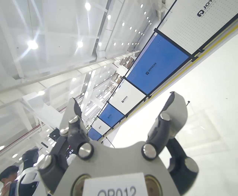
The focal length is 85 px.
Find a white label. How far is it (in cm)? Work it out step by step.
Pixel: (115, 185)
Edges: (83, 184), (145, 184)
Size in the image = 145 - 83 = 62 px
Real size: about 3.3 cm
Distance = focal length * real size / size in the image = 85 * 3.3 / 62 = 4.5 cm
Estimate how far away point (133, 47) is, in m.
6.82
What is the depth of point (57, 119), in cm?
404.5
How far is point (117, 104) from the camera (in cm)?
336.8
